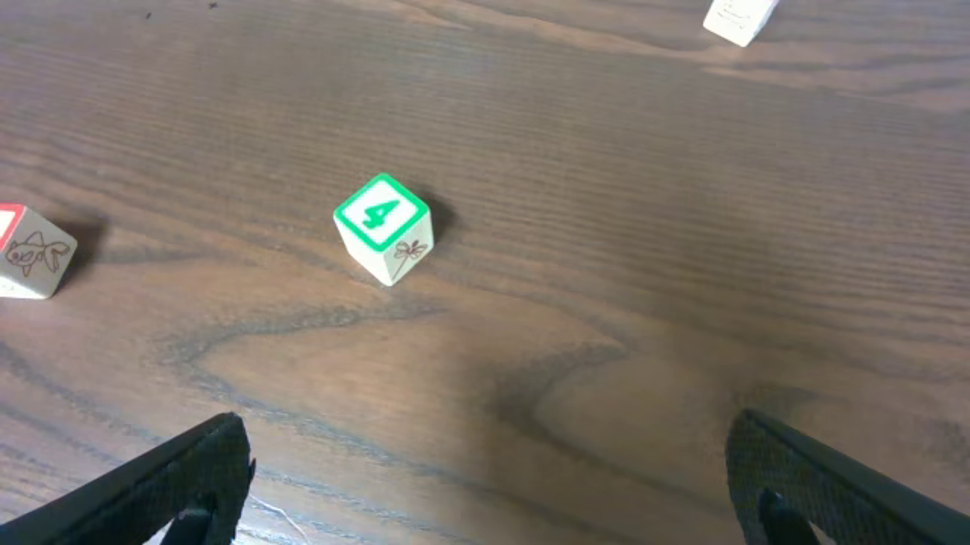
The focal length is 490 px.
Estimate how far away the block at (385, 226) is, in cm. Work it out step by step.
Actual size ≈ 3.8 cm
Edge pixels: (356, 193), (416, 261)
Size in the image = √((416 − 356)² + (261 − 193)²) = 91 px
Depth = focal length × actual size / size in the image = 490 × 3.8 / 91 = 20.5 cm
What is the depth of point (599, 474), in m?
0.185
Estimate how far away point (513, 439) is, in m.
0.190
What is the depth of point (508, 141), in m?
0.257
